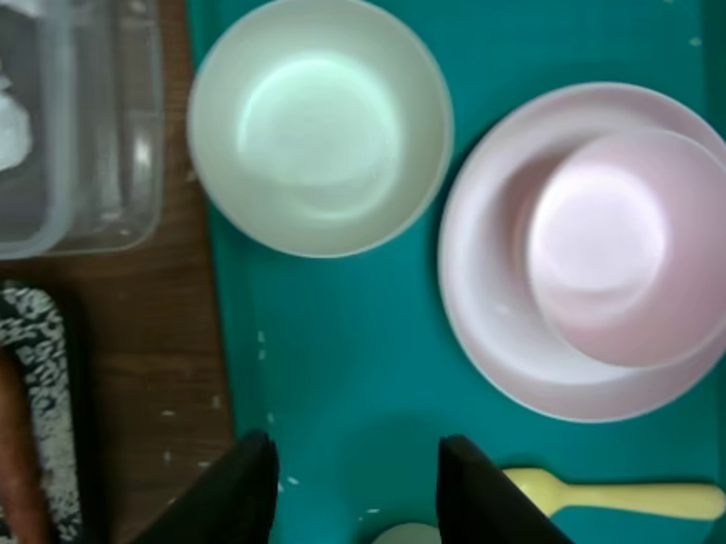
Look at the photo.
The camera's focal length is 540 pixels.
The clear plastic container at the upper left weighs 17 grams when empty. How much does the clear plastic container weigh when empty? It weighs 17 grams when empty.
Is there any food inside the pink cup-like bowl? No, the pink cup-like bowl is empty.
Estimate, in the real 3D scene, the distance from the pink plate near (x=491, y=313) to the white bowl near (x=321, y=124). Use a full sentence. The distance from the pink plate near (x=491, y=313) to the white bowl near (x=321, y=124) is 14.1 cm.
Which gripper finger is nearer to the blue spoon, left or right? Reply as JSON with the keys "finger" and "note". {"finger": "right", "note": "The spoon is yellow, not blue."}
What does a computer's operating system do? It manages the computer's hardware and lets other programs run.
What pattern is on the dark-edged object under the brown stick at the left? It has a speckled black-and-white pattern.
